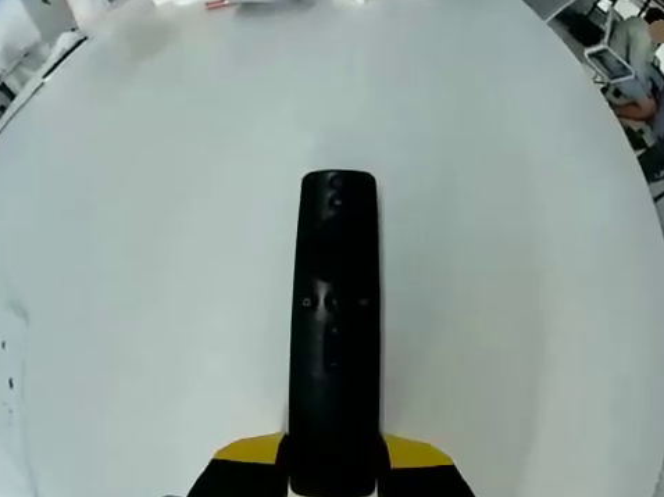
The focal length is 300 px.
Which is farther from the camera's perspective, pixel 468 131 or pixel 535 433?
pixel 468 131

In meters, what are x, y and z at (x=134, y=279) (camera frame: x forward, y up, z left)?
(0.139, -0.014, 0.113)

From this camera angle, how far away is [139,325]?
0.427ft

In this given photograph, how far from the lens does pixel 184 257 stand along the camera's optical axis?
144 mm

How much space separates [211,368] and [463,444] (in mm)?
131

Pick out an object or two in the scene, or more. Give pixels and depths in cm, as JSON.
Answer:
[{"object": "white bench", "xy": [127, 251], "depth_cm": 14.5}, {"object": "black remote control", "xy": [335, 331], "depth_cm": 11.2}]

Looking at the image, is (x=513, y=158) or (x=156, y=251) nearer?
(x=156, y=251)

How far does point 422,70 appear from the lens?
0.664 ft

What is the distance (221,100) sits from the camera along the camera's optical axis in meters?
0.187

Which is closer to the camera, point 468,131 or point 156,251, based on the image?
point 156,251

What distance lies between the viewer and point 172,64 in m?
0.214

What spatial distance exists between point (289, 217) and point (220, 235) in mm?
38

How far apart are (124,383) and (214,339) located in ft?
0.213

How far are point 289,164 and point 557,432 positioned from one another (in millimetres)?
226

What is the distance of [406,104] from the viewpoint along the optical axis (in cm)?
18.4

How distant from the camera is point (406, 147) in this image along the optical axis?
0.170m

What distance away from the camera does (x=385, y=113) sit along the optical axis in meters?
0.180

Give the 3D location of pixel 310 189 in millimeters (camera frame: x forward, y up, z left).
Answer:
(136, 28, 10)
